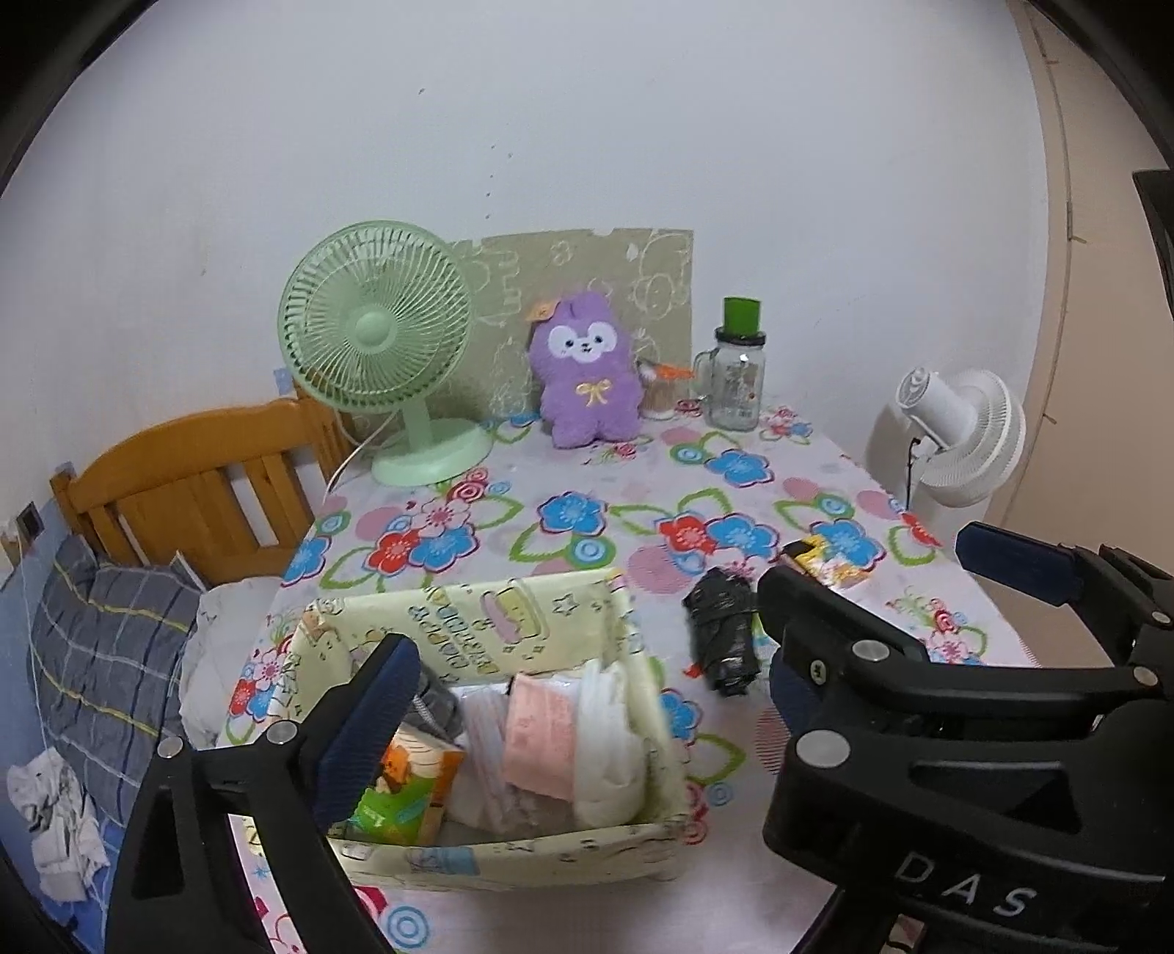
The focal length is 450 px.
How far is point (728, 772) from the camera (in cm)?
23.7
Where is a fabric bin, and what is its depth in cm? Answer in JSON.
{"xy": [475, 634], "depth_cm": 25.9}
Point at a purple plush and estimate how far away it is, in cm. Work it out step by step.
Pixel: (580, 356)
Endpoints: (541, 379), (632, 360)
Size in the image = √((632 − 541)² + (379 − 360)²) = 93 px
True size ≈ 12.6 cm
Distance = focal length × true size ÷ size in the image = 450 × 12.6 ÷ 93 = 61.0 cm
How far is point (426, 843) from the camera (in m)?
0.182
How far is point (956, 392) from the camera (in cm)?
65.3
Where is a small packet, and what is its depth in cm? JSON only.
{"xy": [401, 809], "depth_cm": 17.8}
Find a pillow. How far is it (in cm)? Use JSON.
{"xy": [230, 614], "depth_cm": 46.9}
